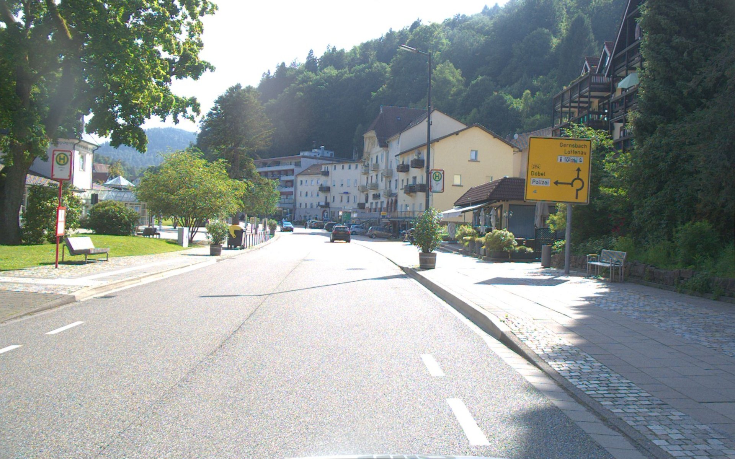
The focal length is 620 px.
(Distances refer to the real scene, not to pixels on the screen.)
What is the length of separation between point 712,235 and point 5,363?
49.3ft

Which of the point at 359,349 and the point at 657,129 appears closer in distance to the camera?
the point at 359,349

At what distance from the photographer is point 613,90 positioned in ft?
151

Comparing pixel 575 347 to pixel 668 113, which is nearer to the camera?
pixel 575 347

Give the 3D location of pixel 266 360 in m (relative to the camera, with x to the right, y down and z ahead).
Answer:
(-1.23, 1.48, 7.12)

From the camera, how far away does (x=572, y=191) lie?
19774mm

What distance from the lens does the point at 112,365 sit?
6721mm

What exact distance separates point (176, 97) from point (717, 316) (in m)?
33.2

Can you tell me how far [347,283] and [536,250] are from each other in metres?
14.2

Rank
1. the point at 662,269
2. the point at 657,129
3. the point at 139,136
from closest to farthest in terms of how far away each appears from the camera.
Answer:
the point at 662,269 → the point at 657,129 → the point at 139,136

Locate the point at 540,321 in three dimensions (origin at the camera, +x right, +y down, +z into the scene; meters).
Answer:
(2.48, 1.36, 9.20)

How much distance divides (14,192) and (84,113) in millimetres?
9672

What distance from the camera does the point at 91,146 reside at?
62047 millimetres

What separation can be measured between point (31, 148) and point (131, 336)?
21.1 meters

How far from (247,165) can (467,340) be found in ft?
224

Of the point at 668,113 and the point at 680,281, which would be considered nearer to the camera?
the point at 680,281

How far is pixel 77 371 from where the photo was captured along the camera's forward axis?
6440 millimetres

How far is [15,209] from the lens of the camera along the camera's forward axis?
25.8m

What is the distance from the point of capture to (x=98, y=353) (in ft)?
24.6

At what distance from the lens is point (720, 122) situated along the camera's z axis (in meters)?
14.6

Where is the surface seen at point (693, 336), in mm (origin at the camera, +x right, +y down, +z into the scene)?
(4327, 1432, 8369)

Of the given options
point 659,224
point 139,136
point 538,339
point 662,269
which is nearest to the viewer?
point 538,339

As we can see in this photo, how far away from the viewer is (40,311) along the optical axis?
34.8ft
